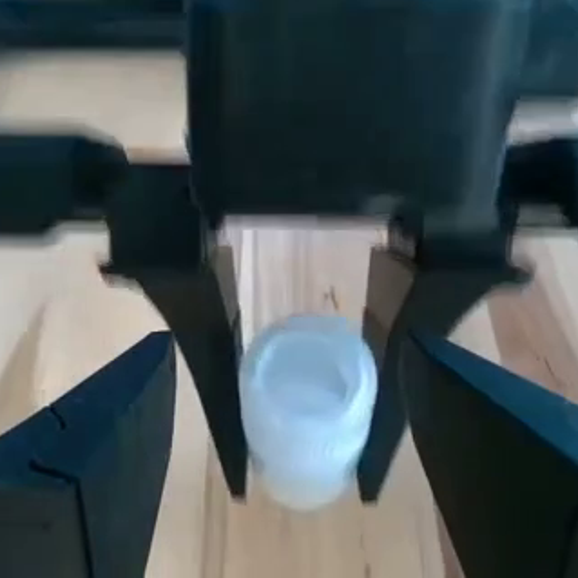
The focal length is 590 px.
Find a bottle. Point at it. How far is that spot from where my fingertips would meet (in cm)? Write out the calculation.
Where the fingertips would meet: at (298, 352), depth ≈ 10.9 cm
Bottle: at (307, 406), depth ≈ 13.4 cm
Forward = object depth - fingertip depth = 13.4 - 10.9 = 2.5 cm
Right of the fingertips ≈ 0.4 cm
Down from the fingertips ≈ 1.7 cm
Distance = √(forward² + right² + down²) = √(2.5² + 0.4² + 1.7²) = 3.0 cm
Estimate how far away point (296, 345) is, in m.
0.139
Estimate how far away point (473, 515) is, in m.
0.080
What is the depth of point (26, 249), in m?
0.340
